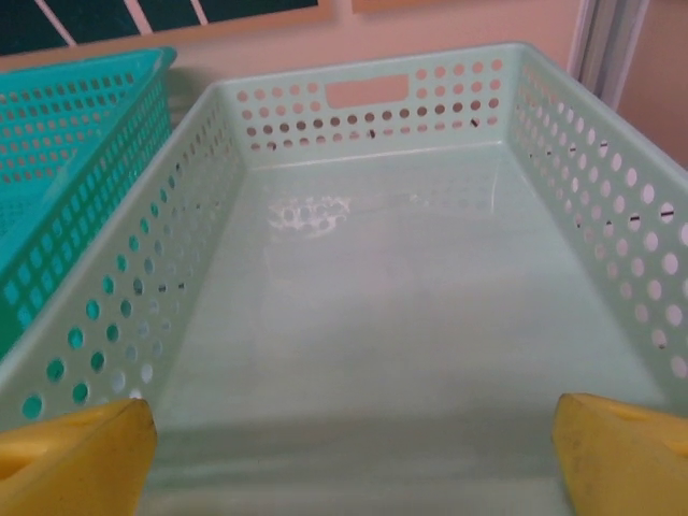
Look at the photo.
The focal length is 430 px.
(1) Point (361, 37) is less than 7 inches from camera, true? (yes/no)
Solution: no
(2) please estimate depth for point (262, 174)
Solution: The camera is 14.9 inches from point (262, 174).
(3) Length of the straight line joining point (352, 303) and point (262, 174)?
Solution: roughly 7.2 inches
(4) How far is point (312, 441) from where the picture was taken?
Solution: 7.5 inches, roughly.
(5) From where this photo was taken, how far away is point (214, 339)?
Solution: About 9.6 inches.
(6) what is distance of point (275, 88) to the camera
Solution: The camera is 13.8 inches from point (275, 88).
